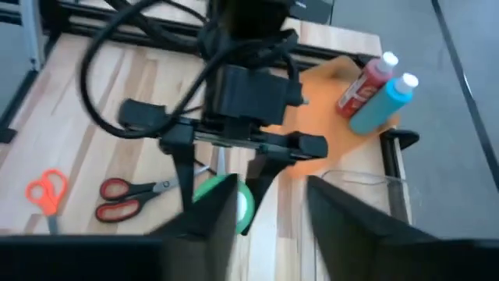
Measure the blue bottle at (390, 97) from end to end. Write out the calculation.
True size ~ 15.5 cm
Opposite edges: (355, 132), (414, 76)
Size in the image = sqrt((414 - 355)**2 + (132 - 76)**2) = 81 px
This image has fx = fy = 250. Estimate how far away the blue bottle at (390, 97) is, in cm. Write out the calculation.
Distance from the camera = focal length * true size / size in the image = 250 * 15.5 / 81 = 47.8 cm
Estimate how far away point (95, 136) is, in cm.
47.0
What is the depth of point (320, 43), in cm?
65.5
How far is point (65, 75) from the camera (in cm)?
51.6
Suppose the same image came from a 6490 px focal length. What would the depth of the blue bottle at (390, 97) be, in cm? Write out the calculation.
Distance from the camera = focal length * true size / size in the image = 6490 * 15.5 / 81 = 1241.9 cm
